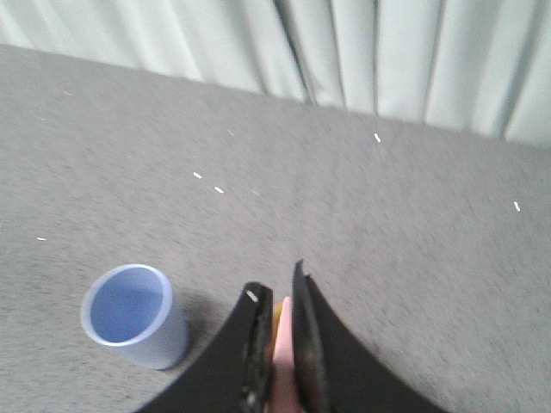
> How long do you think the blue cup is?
Approx. 11.4 centimetres
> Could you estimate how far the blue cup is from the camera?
Approx. 43.6 centimetres
